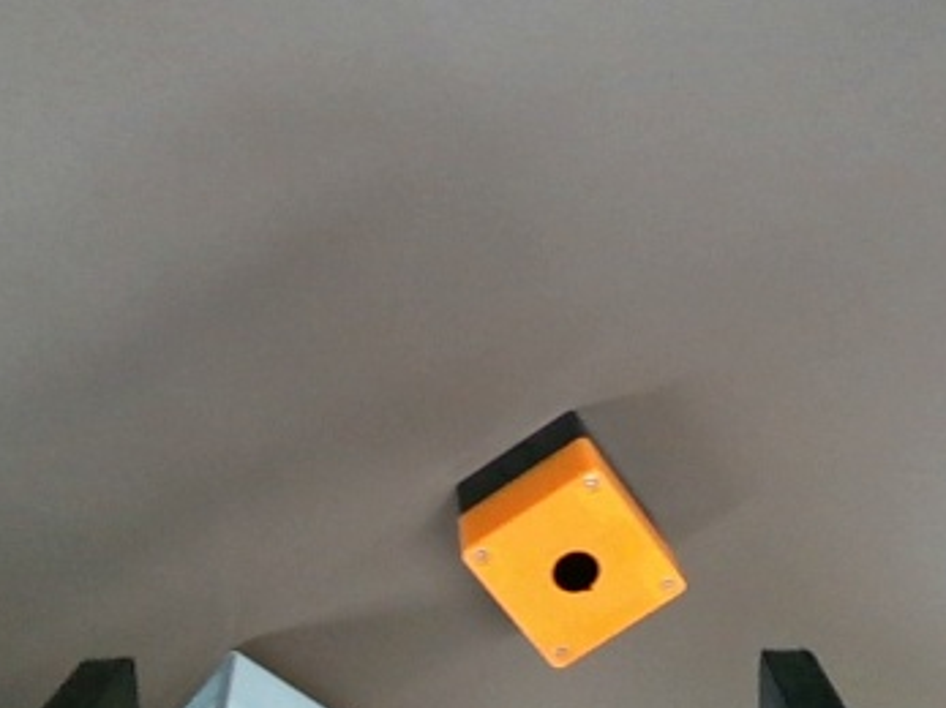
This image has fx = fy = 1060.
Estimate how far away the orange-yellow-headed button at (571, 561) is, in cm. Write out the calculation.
True size ≈ 9.8 cm
Edges: (501, 458), (621, 634)
Size in the image = √((621 - 501)² + (634 - 458)²) = 213 px
Depth = focal length · true size / size in the image = 1060 · 9.8 / 213 = 48.8 cm
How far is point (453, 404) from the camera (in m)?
0.505
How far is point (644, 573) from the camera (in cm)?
47.4
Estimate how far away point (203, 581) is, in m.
0.521
